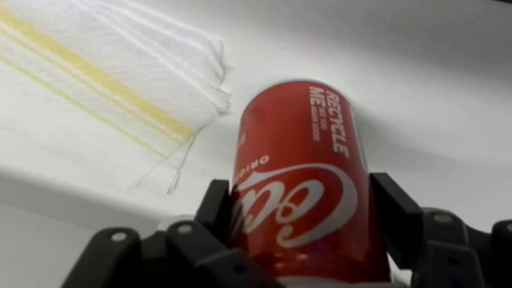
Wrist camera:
the can breadth (metres): 0.052
the striped sheet depth from viewpoint (metres): 0.228
